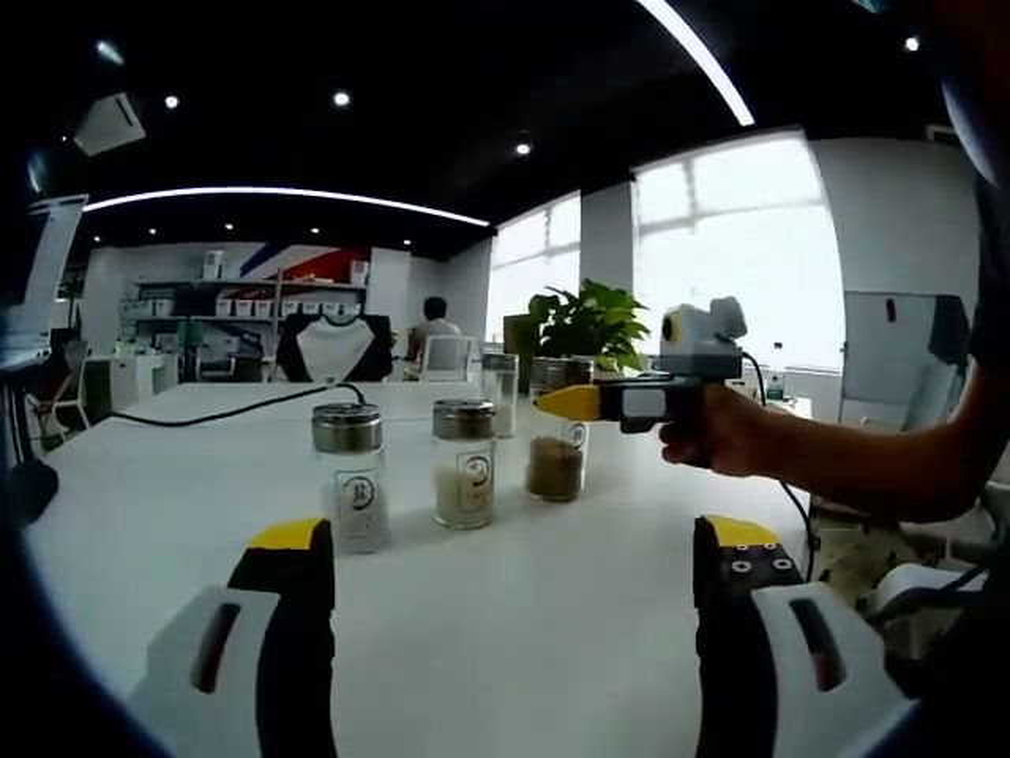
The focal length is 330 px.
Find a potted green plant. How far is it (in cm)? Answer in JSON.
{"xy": [594, 322], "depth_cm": 92.0}
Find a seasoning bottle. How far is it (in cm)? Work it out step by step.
Pixel: (461, 422)
Edges: (436, 464), (493, 464)
Apparent span = 493 - 436 = 57 px
Physical span ≈ 3.8 cm
Depth = focal length · physical span / apparent span = 330 · 3.8 / 57 = 22.0 cm
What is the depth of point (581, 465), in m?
0.272
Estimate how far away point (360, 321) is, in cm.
116.5
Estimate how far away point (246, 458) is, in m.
0.267
